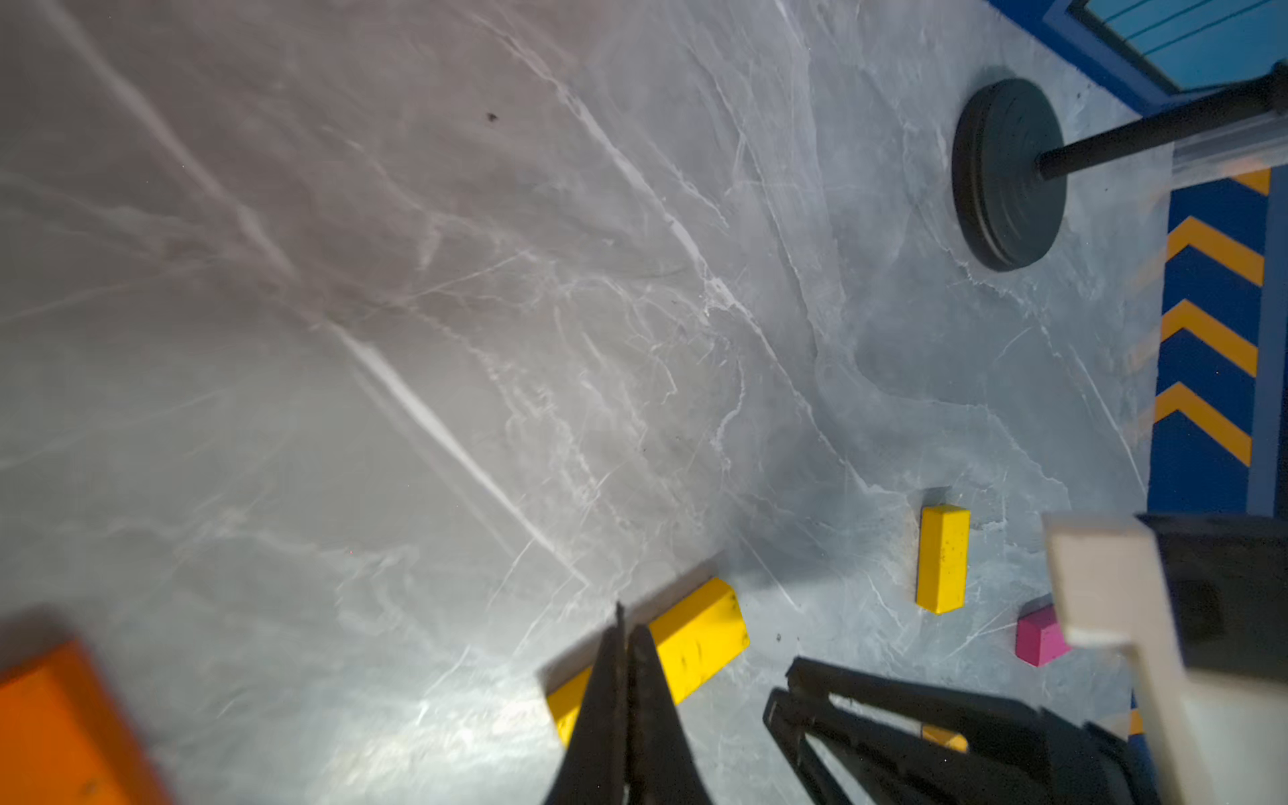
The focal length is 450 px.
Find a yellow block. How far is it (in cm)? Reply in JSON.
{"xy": [946, 521], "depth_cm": 27.9}
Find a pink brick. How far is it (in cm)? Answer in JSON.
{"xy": [1040, 638], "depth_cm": 33.8}
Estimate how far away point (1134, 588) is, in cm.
11.4
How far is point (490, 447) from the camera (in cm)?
16.9
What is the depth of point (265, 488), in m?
0.14
